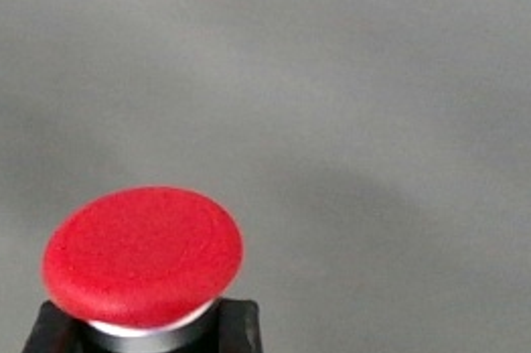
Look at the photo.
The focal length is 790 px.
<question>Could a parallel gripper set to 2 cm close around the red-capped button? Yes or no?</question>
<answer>No.</answer>
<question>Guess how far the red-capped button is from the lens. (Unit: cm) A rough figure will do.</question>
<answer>Approximately 14 cm.</answer>
